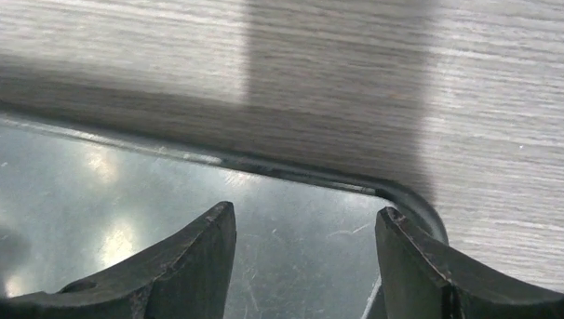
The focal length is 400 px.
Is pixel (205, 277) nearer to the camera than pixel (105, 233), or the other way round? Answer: pixel (205, 277)
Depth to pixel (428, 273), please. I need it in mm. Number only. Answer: 82
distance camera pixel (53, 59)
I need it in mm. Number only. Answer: 159
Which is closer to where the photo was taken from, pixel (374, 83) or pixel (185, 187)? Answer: pixel (374, 83)
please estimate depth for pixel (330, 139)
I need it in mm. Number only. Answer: 162
